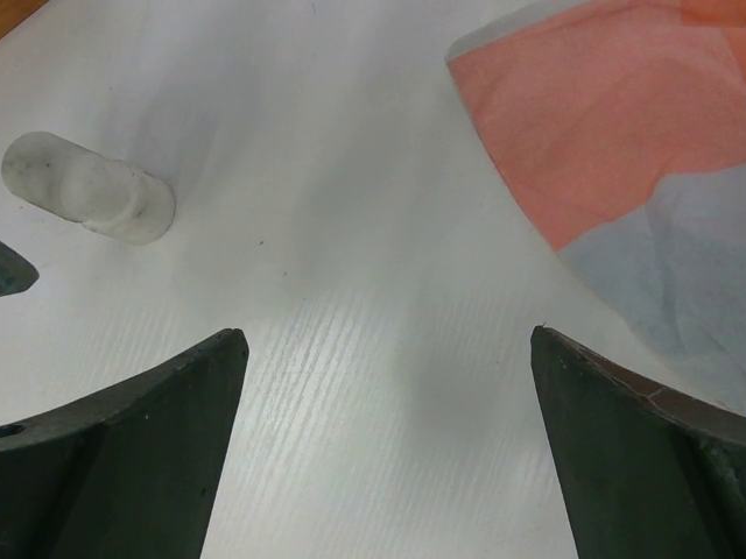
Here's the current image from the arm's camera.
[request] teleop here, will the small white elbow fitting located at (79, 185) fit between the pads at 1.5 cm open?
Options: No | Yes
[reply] No
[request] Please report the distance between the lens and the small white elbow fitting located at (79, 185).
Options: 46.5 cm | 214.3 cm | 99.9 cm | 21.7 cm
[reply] 21.7 cm
